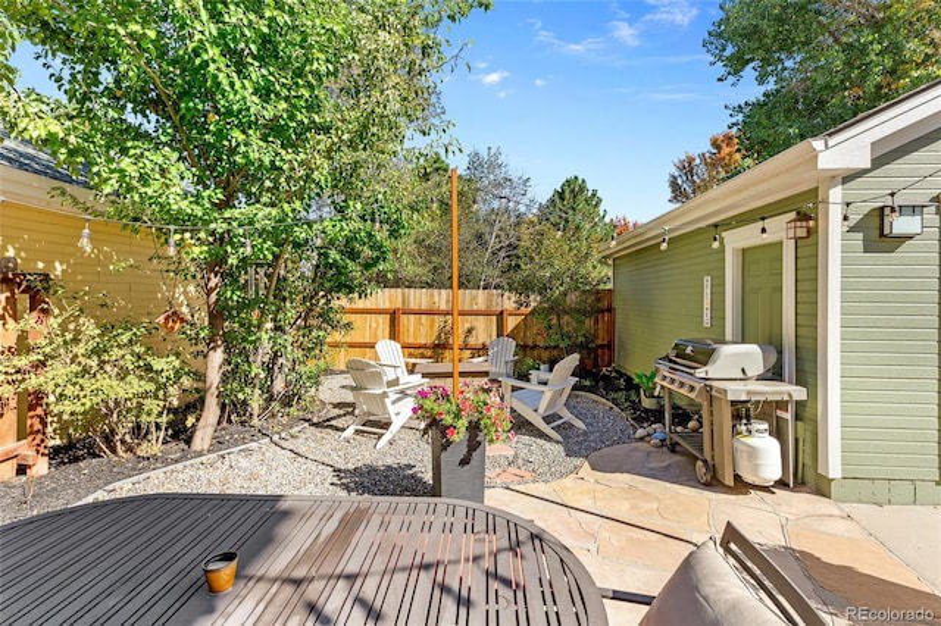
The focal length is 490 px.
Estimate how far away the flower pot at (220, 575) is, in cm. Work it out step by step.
Endpoints: (220, 552), (220, 593)
True size ≈ 12.6 cm
Size in the image = 593 - 552 = 41 px
Depth = focal length · true size / size in the image = 490 · 12.6 / 41 = 150.6 cm
